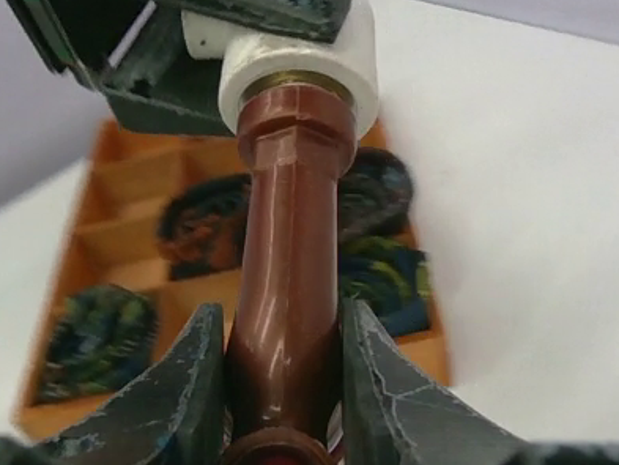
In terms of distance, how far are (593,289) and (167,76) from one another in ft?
1.11

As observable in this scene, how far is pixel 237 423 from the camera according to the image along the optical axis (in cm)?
11.6

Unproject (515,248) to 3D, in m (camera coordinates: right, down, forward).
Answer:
(0.144, 0.011, 0.480)

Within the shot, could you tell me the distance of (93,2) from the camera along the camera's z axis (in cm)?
18.8

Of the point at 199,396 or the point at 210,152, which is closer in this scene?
the point at 199,396

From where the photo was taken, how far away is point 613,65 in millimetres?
626

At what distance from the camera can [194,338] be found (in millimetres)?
117

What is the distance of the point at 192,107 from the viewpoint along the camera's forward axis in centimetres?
19.2

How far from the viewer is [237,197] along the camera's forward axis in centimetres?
48.4

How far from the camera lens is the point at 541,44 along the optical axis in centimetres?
68.4

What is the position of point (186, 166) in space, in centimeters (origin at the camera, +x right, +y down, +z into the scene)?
(-10.4, -5.6, 57.4)

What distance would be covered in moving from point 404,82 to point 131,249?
32.3 cm

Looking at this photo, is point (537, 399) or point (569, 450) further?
point (537, 399)

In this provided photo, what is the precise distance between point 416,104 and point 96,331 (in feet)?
1.24

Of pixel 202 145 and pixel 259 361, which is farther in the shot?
pixel 202 145

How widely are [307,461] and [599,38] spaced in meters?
0.71

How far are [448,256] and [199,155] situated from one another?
0.23 m

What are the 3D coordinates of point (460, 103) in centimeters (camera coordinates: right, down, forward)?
(13.9, -11.9, 63.3)

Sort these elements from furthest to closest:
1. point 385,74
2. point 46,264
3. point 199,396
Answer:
point 385,74 → point 46,264 → point 199,396

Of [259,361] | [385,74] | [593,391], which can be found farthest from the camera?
[385,74]

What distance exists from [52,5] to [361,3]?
0.264 ft

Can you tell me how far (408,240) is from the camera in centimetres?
43.5

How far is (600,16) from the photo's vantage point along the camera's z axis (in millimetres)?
684
